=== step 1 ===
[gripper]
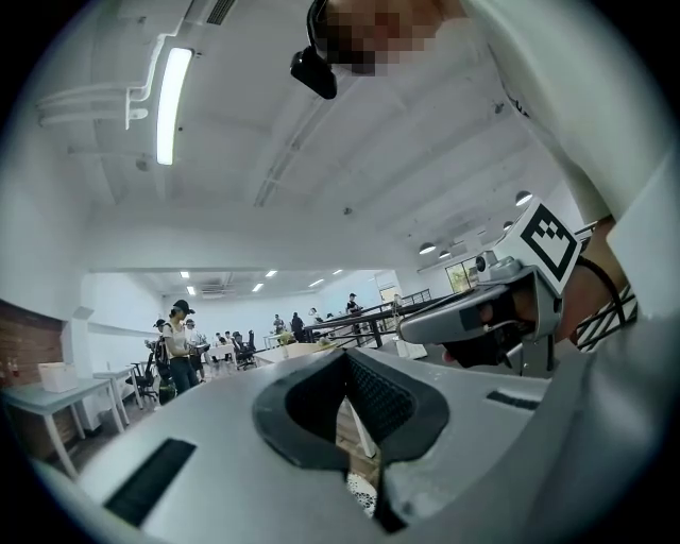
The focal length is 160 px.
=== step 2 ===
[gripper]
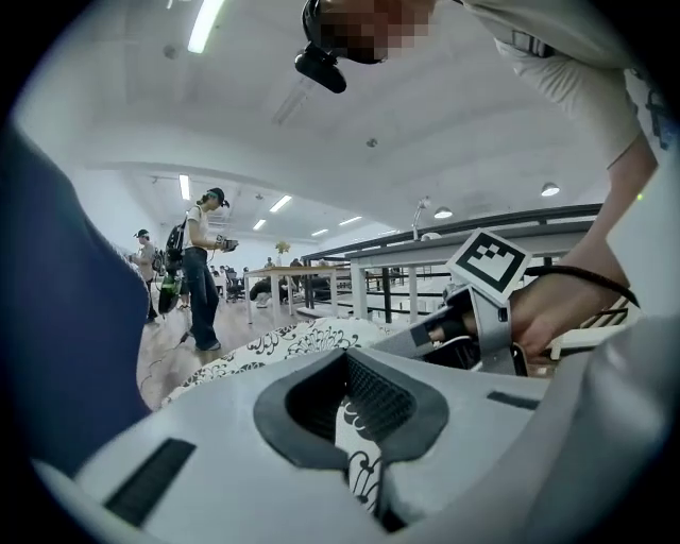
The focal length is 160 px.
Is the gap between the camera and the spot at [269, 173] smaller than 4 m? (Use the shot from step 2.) yes
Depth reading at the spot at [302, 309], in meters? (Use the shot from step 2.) approx. 2.7 m
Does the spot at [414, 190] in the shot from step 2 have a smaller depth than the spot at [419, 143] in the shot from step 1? no
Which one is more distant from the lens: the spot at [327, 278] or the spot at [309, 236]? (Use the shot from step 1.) the spot at [327, 278]
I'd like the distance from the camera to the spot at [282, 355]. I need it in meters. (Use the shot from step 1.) approx. 1.9 m
